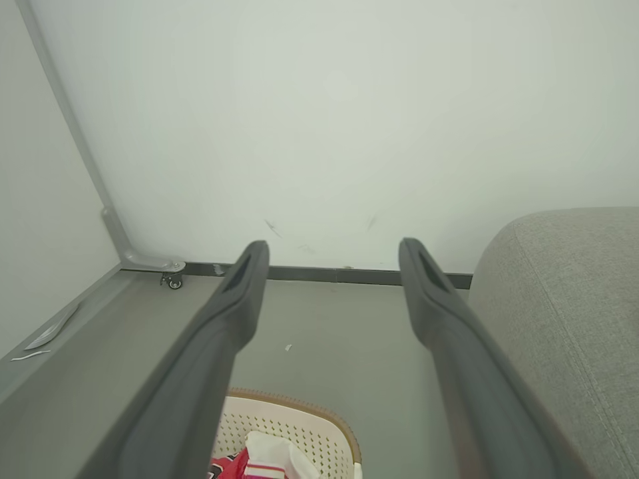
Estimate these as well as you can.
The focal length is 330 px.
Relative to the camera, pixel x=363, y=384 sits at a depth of 62.8 cm.
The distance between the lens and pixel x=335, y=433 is 42.0 cm.
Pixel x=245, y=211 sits 84.0 cm from the camera.
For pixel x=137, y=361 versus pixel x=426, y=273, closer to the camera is pixel x=426, y=273.
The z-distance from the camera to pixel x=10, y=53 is 64.5 cm.
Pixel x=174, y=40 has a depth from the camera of 65.4 cm.
